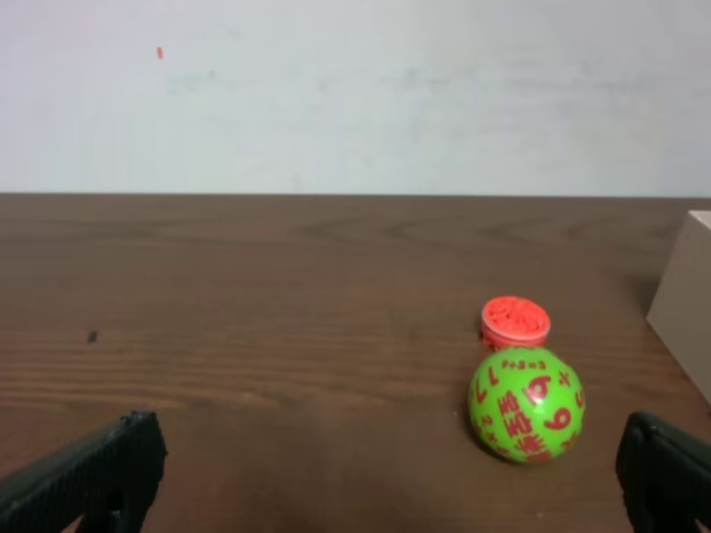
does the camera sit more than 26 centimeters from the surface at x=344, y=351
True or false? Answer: True
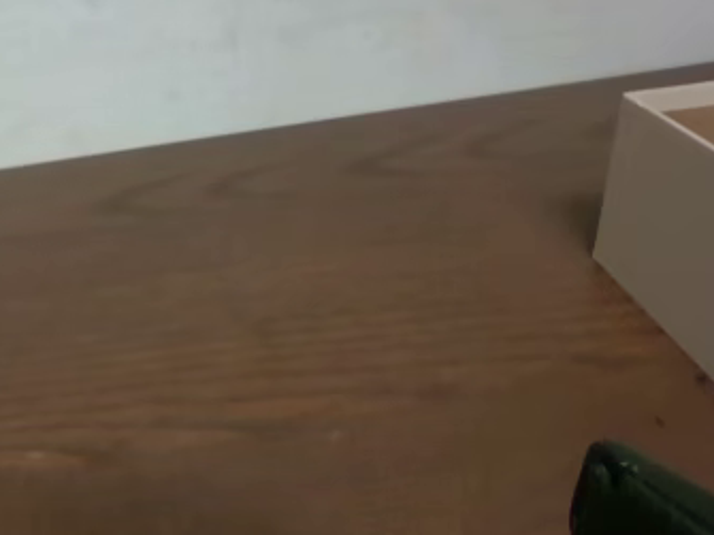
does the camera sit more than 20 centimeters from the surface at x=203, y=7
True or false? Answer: True
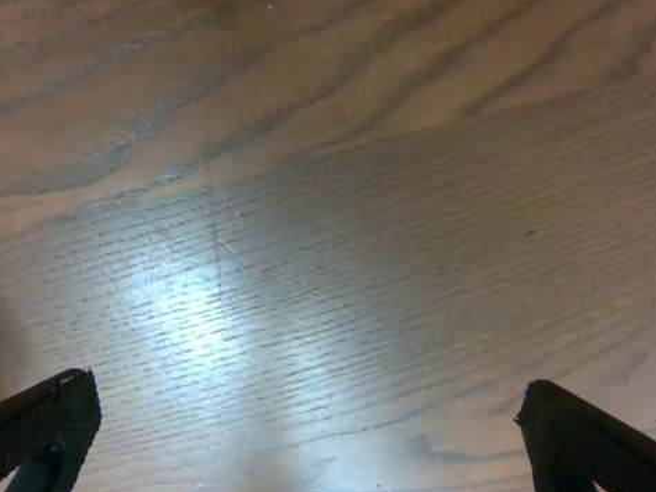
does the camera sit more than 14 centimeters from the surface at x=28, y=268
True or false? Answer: True
